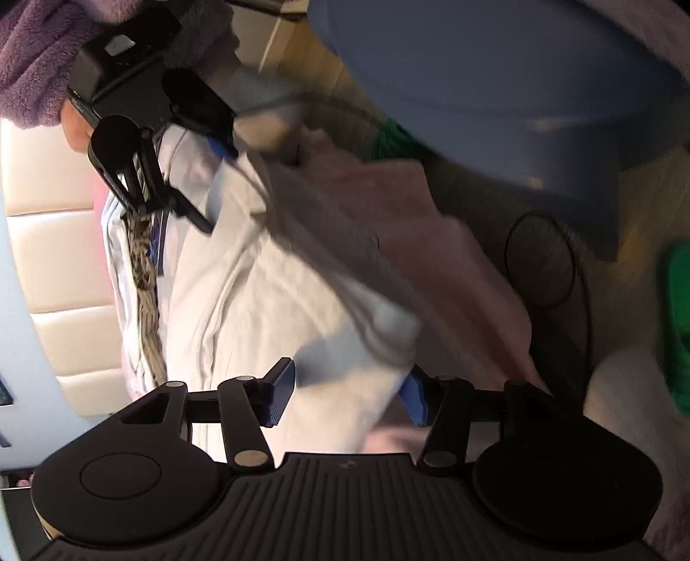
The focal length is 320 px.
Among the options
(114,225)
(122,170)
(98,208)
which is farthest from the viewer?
(98,208)

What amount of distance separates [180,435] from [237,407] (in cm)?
2.0

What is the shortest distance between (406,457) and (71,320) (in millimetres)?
1549

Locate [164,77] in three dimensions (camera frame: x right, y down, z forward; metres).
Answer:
(-0.154, -0.177, 0.194)

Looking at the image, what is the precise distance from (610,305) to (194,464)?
0.583 meters

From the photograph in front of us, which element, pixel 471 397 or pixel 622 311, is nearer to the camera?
pixel 471 397

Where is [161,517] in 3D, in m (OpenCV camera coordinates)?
(-0.032, 0.039, 0.038)

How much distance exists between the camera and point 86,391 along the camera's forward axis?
4.209 ft

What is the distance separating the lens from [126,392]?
4.855 feet

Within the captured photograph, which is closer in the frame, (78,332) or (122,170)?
(122,170)

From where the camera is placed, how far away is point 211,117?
0.781 feet

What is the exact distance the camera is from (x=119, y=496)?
3.9cm

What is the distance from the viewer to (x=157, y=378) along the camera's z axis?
56.0 cm

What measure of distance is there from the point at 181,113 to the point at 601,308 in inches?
24.52

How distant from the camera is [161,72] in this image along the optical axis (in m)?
0.192

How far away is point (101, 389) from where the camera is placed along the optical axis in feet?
4.411

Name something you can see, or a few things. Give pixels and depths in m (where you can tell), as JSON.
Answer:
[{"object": "blue chair", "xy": [474, 86]}, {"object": "striped garment", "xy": [146, 268], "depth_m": 0.478}, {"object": "headboard", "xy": [51, 259]}]

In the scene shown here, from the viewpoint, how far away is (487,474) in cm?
5.1
